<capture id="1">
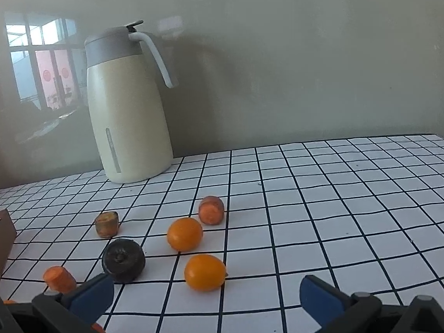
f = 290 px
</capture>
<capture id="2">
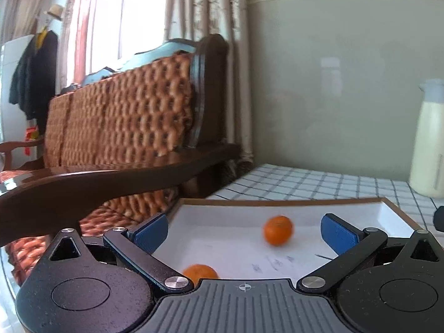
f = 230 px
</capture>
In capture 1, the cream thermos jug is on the left.
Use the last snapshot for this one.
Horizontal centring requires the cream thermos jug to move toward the left.
